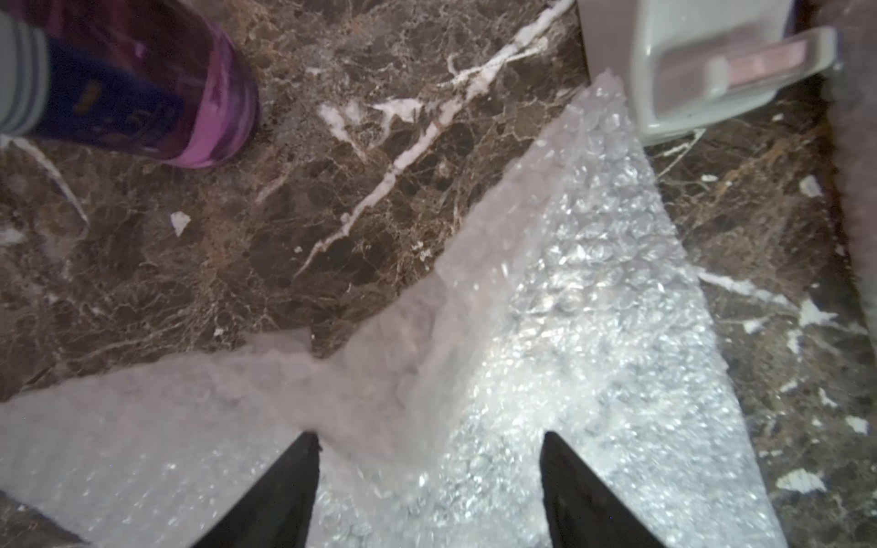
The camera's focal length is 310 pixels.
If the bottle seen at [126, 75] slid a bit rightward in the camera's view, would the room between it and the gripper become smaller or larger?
smaller
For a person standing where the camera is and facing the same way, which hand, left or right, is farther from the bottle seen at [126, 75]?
right
